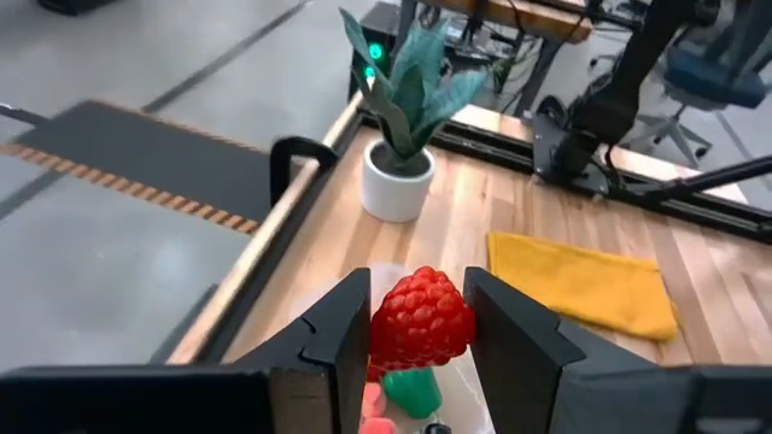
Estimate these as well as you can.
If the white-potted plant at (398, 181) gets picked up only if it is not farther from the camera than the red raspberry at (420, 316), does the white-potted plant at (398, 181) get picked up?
no
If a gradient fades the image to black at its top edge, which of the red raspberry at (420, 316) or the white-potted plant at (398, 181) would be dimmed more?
the white-potted plant
